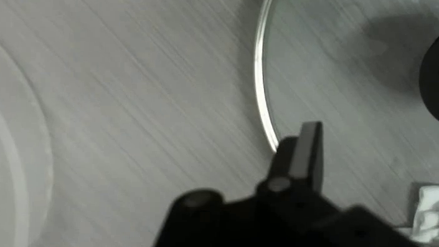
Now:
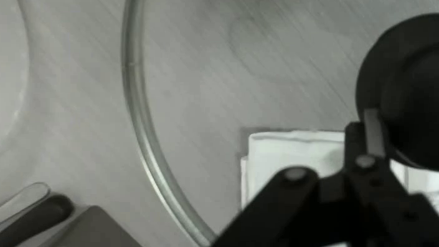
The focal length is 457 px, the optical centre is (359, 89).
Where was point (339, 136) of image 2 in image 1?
hidden
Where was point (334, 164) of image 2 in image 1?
out of view
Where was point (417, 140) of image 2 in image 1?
moved
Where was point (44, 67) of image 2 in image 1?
[68, 181]
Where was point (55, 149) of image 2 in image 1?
out of view
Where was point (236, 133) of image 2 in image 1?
hidden
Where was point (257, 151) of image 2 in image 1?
out of view
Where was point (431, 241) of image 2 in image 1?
on the gripper
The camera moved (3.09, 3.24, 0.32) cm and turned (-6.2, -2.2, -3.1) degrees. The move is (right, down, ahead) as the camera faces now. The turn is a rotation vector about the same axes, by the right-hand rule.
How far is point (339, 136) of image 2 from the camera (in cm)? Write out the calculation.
Match in image 1: hidden, so can't triangulate
Estimated depth ≈ 31.9 cm
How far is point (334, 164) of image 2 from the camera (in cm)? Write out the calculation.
Match in image 1: out of view, so can't triangulate
Estimated depth ≈ 32.2 cm
